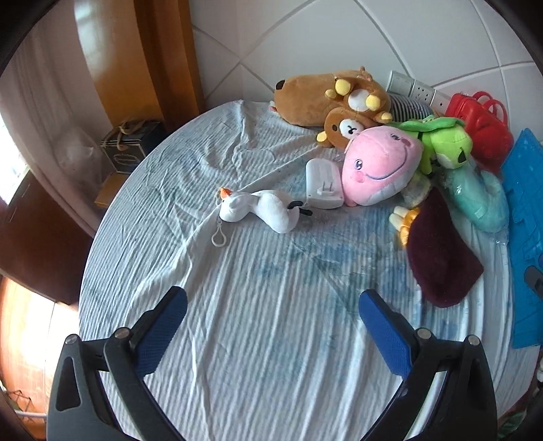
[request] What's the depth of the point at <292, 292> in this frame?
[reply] 0.285 meters.
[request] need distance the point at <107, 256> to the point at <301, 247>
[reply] 0.363 meters.
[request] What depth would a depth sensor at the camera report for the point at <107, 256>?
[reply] 0.309 meters.
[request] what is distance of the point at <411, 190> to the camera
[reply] 0.300 meters.
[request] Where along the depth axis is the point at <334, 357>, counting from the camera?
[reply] 0.235 meters.
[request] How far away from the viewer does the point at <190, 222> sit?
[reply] 0.345 meters.
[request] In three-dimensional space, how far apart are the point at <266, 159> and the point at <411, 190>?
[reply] 0.293 meters.
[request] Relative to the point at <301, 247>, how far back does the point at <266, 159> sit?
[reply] 0.102 meters.
